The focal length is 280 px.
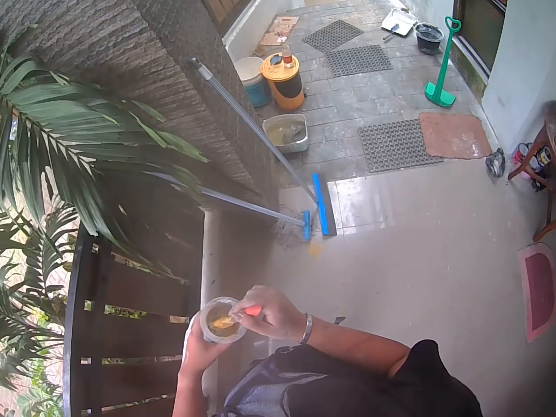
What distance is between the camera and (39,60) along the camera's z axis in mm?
400

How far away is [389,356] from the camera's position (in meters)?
0.41

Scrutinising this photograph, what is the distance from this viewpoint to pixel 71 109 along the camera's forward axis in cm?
41.1

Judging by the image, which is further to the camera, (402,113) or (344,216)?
(402,113)

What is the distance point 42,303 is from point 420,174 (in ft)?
8.10

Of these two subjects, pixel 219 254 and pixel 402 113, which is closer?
pixel 219 254

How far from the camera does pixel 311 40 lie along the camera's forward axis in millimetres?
2393

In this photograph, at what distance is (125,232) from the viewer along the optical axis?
712 millimetres

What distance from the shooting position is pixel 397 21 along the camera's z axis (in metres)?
2.32

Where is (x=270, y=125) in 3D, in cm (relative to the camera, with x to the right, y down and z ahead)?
(-3.9, -57.5, 186.7)

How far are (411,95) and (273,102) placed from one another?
1155 mm

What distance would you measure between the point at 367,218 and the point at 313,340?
1.33 metres

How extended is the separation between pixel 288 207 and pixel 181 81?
45.91 inches

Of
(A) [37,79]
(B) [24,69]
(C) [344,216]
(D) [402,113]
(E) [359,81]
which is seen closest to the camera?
(B) [24,69]

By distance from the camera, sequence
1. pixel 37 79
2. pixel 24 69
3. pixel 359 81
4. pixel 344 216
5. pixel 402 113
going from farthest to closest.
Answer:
pixel 359 81 → pixel 402 113 → pixel 344 216 → pixel 37 79 → pixel 24 69

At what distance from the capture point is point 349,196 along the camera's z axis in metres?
1.69

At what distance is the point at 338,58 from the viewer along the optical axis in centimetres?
224.9

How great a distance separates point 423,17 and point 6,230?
12.345 ft

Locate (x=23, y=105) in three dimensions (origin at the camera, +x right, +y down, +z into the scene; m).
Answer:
(-0.735, -0.303, 0.506)

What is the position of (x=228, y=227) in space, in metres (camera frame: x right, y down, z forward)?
(-0.270, 0.108, 1.500)

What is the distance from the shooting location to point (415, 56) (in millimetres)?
2042

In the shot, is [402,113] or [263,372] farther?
[402,113]

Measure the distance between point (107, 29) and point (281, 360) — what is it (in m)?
0.79
